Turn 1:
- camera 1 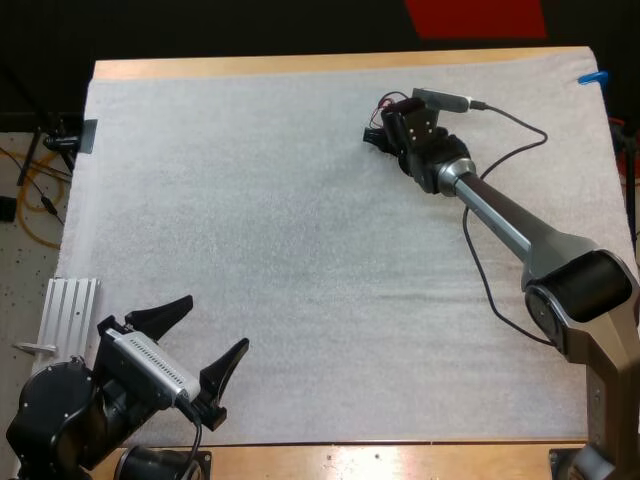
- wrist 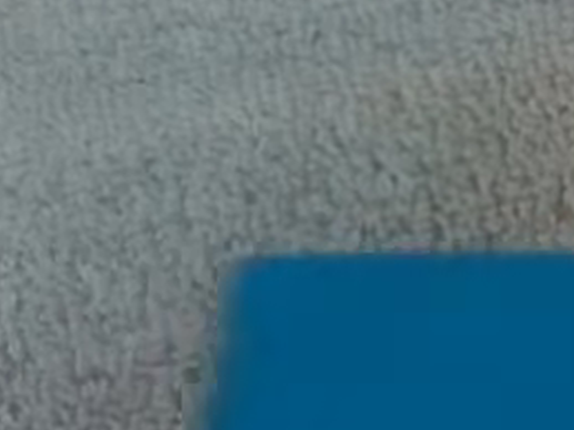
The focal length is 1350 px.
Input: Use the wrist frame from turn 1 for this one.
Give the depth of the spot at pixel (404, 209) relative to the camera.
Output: approx. 0.184 meters
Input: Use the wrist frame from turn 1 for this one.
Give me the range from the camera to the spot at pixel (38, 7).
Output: approx. 0.211 meters
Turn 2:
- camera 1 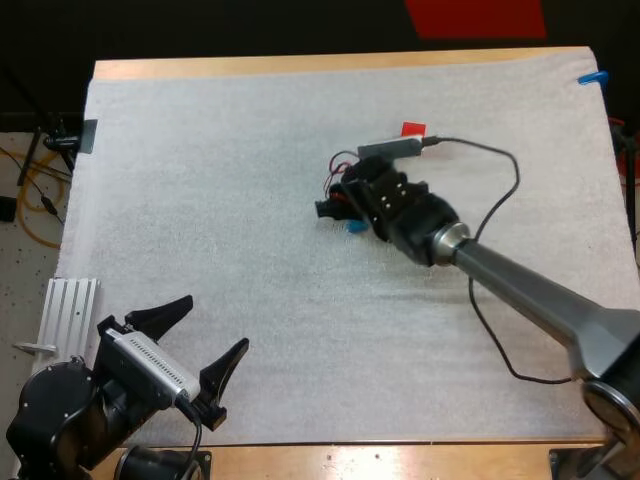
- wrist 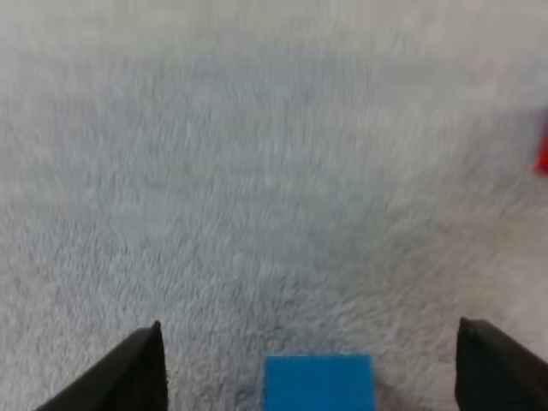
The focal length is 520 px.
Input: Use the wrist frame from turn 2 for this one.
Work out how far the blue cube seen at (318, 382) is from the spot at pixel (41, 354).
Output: approx. 0.139 meters
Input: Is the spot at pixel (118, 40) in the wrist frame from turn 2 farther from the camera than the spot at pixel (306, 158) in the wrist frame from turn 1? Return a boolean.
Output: true
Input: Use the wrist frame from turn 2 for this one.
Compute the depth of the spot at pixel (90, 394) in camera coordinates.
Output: approx. 0.083 meters
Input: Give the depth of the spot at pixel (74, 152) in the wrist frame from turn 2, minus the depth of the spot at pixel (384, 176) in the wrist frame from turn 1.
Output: 0.099 meters
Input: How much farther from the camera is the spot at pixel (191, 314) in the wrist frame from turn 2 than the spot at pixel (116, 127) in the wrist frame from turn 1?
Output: 0.044 meters
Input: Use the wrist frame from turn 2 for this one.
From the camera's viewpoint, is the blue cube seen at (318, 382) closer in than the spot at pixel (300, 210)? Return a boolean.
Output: true
